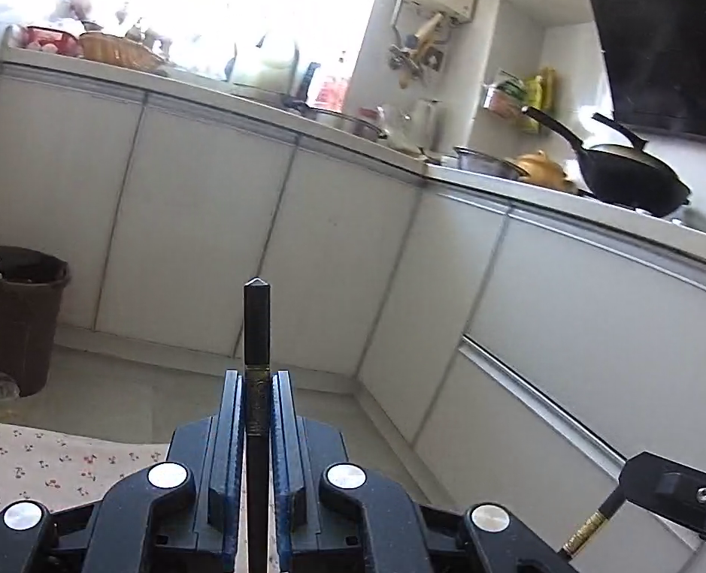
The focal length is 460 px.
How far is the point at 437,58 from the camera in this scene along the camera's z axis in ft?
5.857

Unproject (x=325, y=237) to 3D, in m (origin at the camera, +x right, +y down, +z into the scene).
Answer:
(-0.076, -0.135, 1.279)

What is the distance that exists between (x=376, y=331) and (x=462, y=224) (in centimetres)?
44.6

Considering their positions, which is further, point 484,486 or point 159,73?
point 159,73

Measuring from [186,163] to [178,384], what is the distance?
0.602 m

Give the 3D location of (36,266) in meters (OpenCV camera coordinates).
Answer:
(-0.756, -0.046, 0.930)

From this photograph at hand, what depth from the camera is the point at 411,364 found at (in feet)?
4.046

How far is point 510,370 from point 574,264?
25.2 cm

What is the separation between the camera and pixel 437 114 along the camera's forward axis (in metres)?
1.760

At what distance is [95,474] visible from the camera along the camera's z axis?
439 mm

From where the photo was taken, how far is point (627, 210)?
0.704 m

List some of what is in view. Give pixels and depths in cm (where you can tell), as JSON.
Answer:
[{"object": "floor before white cabinets", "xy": [141, 399], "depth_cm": 106.4}, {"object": "black chopstick", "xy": [258, 533]}]

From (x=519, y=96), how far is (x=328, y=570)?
1753 mm

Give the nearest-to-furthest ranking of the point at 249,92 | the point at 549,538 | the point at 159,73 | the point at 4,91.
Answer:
1. the point at 549,538
2. the point at 4,91
3. the point at 159,73
4. the point at 249,92

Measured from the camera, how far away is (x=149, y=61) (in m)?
1.060

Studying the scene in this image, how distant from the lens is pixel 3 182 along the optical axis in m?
0.886

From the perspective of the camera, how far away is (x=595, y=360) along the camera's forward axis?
2.434 feet

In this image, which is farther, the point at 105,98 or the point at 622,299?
the point at 105,98
